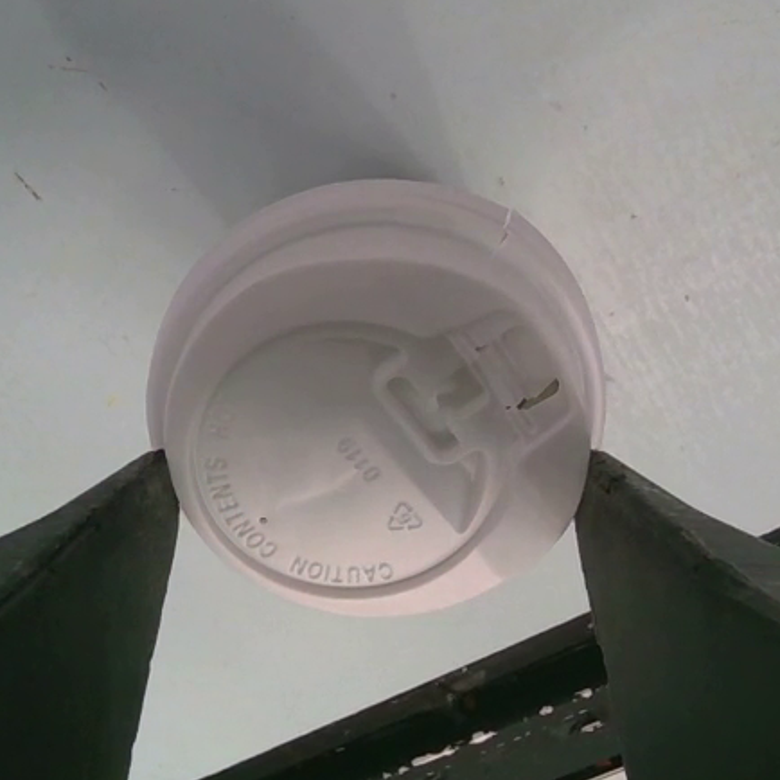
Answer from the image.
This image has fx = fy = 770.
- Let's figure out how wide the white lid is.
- 84 millimetres
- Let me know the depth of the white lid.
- 136 millimetres
